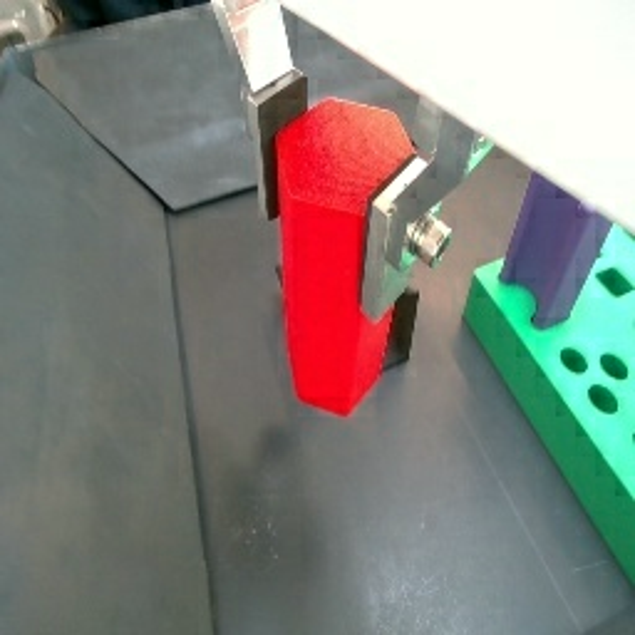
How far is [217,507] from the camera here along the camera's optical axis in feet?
1.094

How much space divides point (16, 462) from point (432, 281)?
411 millimetres

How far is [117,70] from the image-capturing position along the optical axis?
21.18 inches

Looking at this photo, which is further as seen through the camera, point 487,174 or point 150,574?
point 487,174

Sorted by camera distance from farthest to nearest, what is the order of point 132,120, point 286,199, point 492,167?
point 492,167 → point 132,120 → point 286,199

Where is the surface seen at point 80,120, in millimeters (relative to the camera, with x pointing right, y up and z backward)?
(-318, 205, -531)

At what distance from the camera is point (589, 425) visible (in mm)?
299

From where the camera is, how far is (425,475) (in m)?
0.339

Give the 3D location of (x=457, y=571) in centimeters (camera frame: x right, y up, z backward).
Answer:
(11.4, -14.8, -29.7)

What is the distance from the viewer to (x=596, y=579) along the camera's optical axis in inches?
11.37

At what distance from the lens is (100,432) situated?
0.990ft

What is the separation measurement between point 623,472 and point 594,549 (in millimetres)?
56

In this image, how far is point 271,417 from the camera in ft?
1.234

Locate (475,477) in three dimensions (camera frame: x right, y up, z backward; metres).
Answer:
(0.143, -0.105, -0.335)

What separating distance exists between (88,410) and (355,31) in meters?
0.309

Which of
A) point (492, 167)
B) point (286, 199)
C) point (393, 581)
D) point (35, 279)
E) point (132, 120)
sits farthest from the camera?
point (492, 167)

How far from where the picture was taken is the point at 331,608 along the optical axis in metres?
0.289

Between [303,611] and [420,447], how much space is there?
0.144 metres

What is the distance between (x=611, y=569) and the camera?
292 millimetres

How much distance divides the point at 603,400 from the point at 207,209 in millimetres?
491

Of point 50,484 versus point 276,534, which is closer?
point 50,484

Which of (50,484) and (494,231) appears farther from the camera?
(494,231)

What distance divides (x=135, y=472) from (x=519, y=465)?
1.063ft
